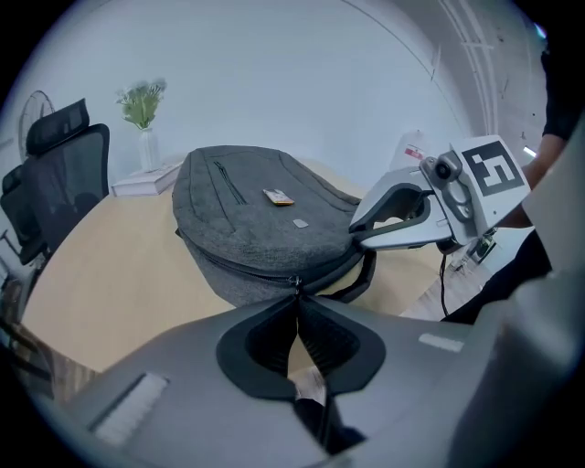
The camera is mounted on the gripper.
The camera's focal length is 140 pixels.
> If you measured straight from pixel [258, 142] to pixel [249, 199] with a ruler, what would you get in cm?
79.2 centimetres
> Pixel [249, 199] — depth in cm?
21.9 centimetres
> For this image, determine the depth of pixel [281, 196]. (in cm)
24.7 centimetres
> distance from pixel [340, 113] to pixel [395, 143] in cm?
74.9 centimetres
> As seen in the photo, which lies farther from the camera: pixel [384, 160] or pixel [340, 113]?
pixel [384, 160]
